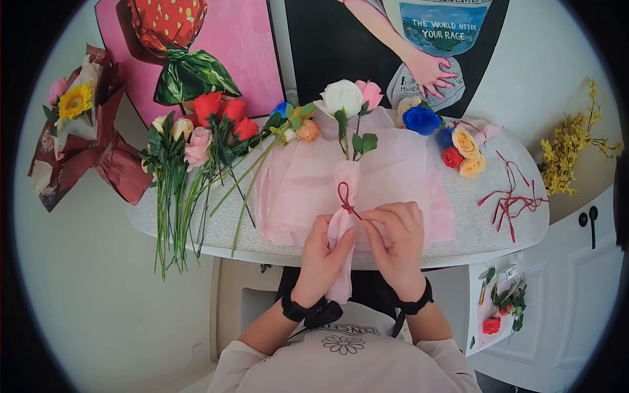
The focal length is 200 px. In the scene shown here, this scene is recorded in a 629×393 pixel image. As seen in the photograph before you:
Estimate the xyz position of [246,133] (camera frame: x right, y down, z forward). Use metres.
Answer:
(-0.162, -0.141, 0.392)

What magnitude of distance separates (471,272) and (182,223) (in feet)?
3.032

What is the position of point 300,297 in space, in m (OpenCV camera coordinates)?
(-0.031, 0.141, 0.265)

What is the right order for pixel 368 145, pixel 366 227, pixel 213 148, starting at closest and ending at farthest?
pixel 366 227 < pixel 368 145 < pixel 213 148

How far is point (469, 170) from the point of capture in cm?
35.2

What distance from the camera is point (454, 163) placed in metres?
0.364

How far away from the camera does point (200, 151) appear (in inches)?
14.18

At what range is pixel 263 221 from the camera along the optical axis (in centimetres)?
33.5

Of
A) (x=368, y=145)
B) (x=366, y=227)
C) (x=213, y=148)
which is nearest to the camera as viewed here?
(x=366, y=227)

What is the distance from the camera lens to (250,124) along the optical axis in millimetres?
396

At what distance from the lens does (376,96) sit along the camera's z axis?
0.290 metres

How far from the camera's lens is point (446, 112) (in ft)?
1.450

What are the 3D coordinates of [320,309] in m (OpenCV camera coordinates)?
(-0.002, 0.173, 0.286)

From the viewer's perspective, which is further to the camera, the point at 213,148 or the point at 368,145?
the point at 213,148

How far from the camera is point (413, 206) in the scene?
0.812 feet

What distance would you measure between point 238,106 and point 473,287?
94.7 centimetres

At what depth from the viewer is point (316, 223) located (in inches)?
11.41

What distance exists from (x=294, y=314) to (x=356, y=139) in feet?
0.921

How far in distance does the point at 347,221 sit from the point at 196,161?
33.3 centimetres

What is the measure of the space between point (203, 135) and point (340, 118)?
11.63 inches

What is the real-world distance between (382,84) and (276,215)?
376mm
